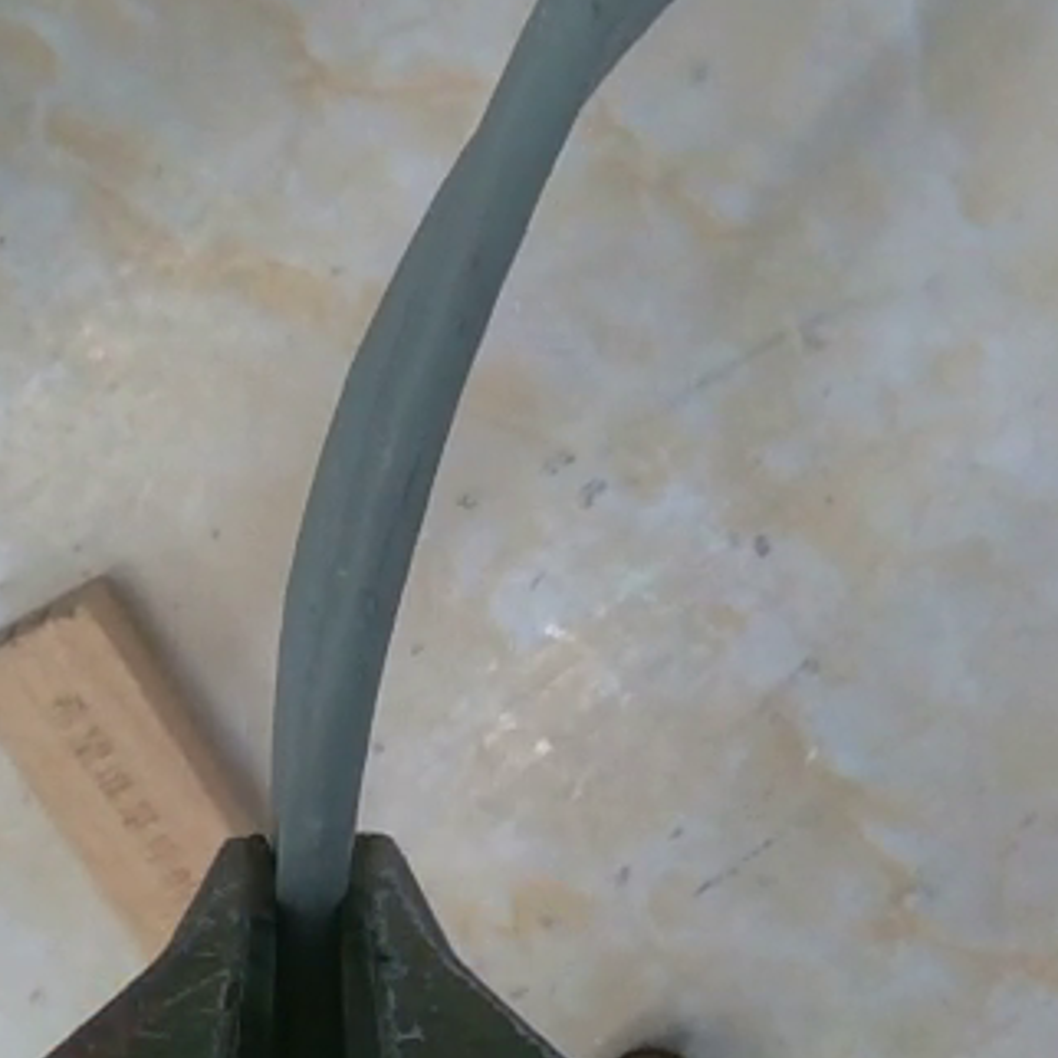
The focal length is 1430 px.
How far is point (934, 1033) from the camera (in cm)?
25.2
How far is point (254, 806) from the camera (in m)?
0.238
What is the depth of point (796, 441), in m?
0.218
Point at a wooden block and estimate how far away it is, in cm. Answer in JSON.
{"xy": [64, 675], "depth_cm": 21.6}
